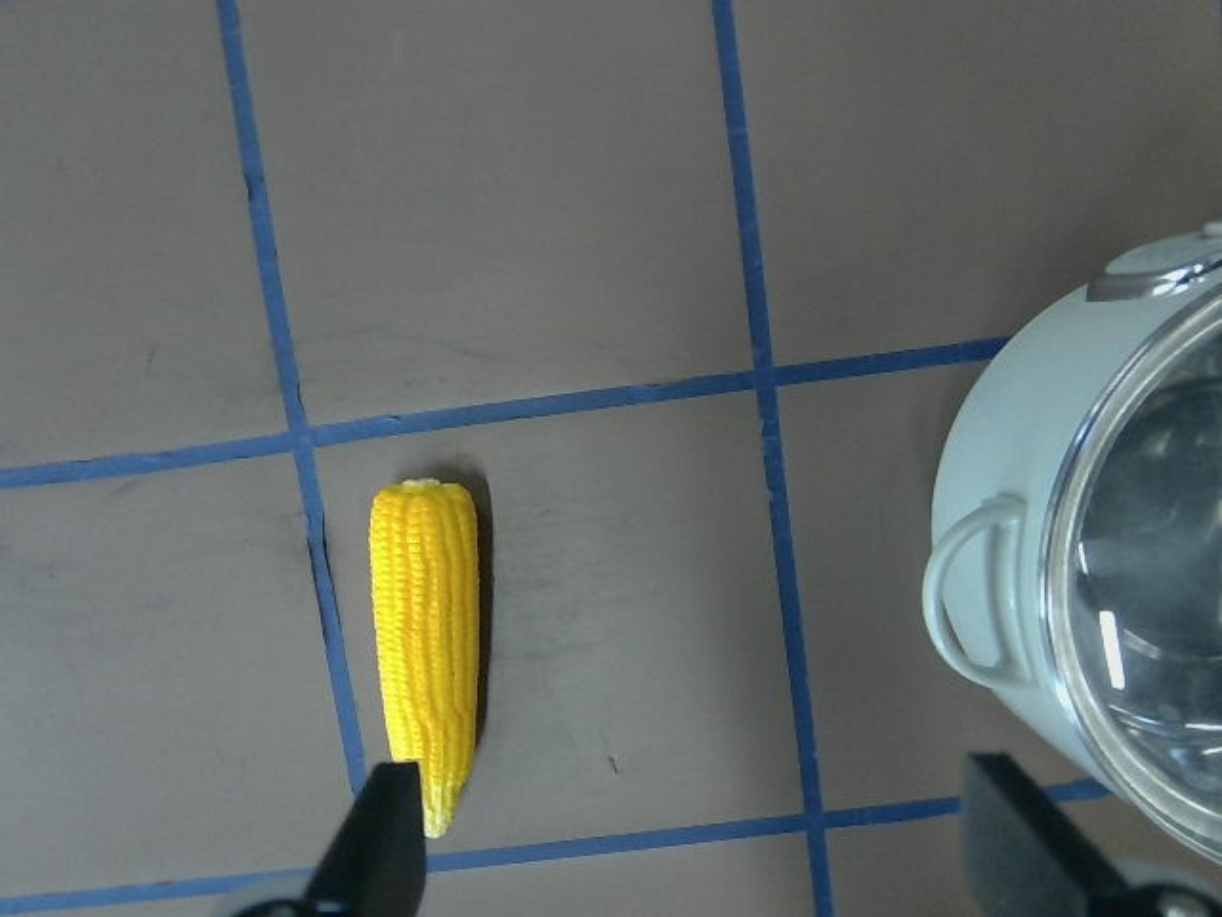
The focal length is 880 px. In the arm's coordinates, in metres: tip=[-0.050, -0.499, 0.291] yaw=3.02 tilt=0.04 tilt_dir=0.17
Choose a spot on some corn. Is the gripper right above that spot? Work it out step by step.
Corn: pixel (422, 520)
Where the gripper would land: (660, 505)
Error right in the image ≈ -0.112 m
Error up in the image ≈ 0.001 m
Image right, in the arm's axes = (cos(yaw), sin(yaw)) = (cos(3.02), sin(3.02)) = (-0.993, 0.121)
Image up, in the arm's axes = (-sin(yaw), cos(yaw)) = (-0.121, -0.993)
Move = error right × image right + error up × image up = -0.112 × (-0.993, 0.121) + 0.001 × (-0.121, -0.993) = (0.111, -0.015) m
Goal = tip + move = (-0.050, -0.499) + (0.111, -0.015) = (0.061, -0.514) m
Length of the move = √(0.111² + (-0.015)²) = 0.112 m
Lined up (within 0.02 m)? 0.112 ≥ 0.02, so no
